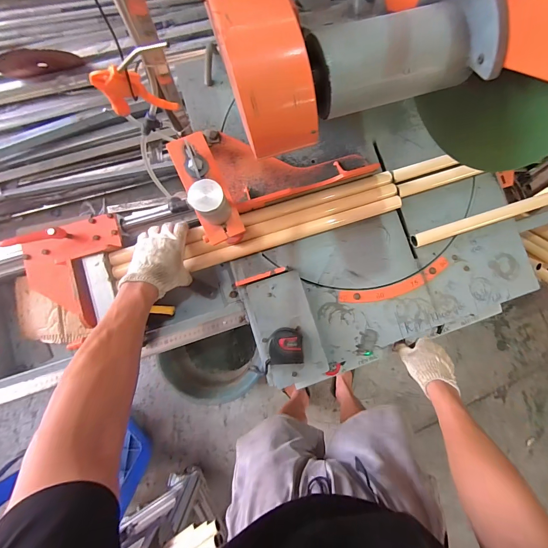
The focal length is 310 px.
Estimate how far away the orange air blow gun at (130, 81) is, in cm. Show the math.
Edges: (89, 75), (179, 108)
Actual size ≈ 12.4 cm
Size in the image = √((179 − 89)² + (108 − 75)²) = 96 px
Depth = focal length × actual size / size in the image = 310 × 12.4 / 96 = 40.0 cm
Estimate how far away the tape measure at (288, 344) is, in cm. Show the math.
Edges: (285, 327), (285, 365)
Actual size ≈ 6.9 cm
Size in the image = 365 − 327 = 38 px
Depth = focal length × actual size / size in the image = 310 × 6.9 / 38 = 56.3 cm
